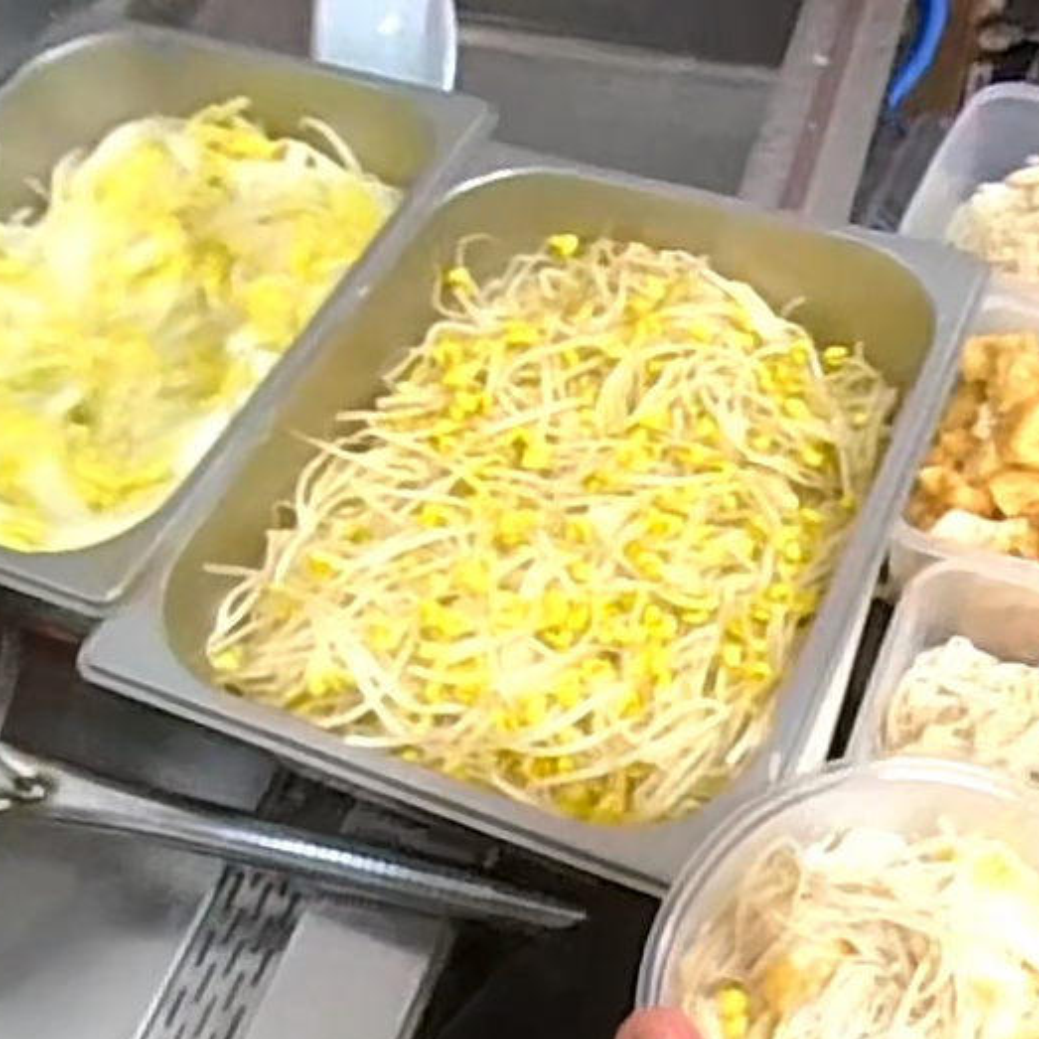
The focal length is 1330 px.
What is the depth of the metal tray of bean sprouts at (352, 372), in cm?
55.9
